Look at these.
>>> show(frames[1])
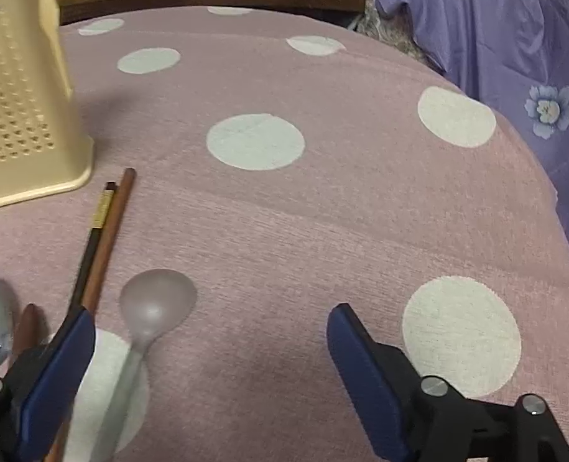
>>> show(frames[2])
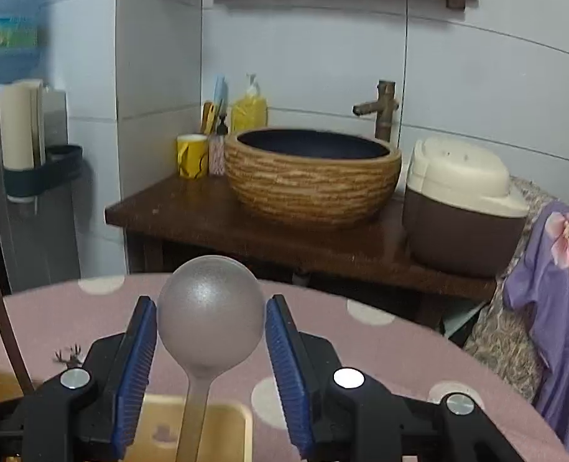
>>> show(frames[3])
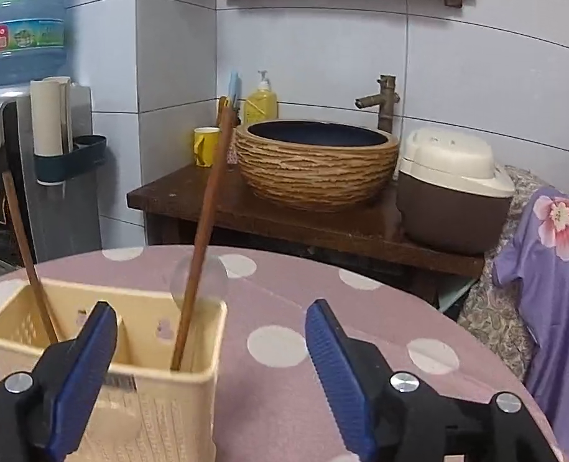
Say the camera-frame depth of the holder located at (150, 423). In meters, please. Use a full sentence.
The z-distance from the camera to the holder located at (150, 423) is 0.193 m.
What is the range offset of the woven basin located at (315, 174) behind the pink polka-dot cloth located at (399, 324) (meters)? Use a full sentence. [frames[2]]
The additional distance from the camera to the woven basin located at (315, 174), beyond the pink polka-dot cloth located at (399, 324), is 0.170 m.
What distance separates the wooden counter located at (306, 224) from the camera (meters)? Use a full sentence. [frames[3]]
Measured from the camera, the wooden counter located at (306, 224) is 0.755 m away.
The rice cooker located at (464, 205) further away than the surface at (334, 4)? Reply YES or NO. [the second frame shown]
NO
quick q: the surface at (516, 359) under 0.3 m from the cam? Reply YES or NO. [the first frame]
YES
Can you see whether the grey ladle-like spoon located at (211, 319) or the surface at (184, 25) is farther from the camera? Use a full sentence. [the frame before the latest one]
Of the two, the grey ladle-like spoon located at (211, 319) and the surface at (184, 25), the farther is the surface at (184, 25).
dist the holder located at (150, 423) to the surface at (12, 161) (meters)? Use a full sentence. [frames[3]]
The estimated distance from the surface at (12, 161) to the holder located at (150, 423) is 0.745 m.
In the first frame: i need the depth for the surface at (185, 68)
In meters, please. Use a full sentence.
The distance from the camera to the surface at (185, 68) is 0.351 m.
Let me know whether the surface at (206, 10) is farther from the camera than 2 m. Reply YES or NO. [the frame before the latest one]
NO
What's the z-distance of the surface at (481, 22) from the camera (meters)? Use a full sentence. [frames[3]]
Along the camera's viewing axis, the surface at (481, 22) is 0.865 m out.
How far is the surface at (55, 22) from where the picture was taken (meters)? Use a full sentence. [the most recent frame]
The photo places the surface at (55, 22) at a depth of 0.705 m.
